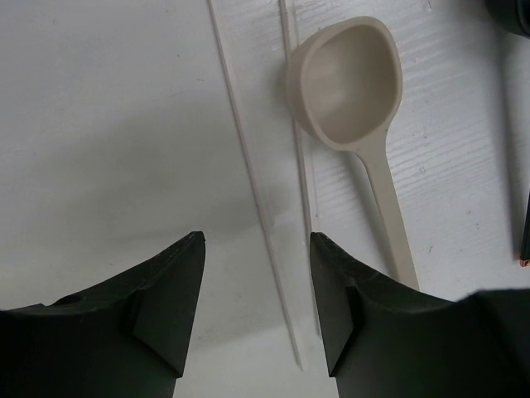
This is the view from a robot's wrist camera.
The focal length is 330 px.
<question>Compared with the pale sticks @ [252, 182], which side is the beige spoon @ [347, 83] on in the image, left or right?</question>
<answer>right</answer>
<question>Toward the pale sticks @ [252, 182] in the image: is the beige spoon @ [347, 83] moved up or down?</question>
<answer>down</answer>
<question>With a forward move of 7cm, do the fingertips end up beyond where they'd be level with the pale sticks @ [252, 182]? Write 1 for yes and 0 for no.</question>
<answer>1</answer>
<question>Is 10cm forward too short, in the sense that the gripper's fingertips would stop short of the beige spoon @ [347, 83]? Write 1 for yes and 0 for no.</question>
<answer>0</answer>
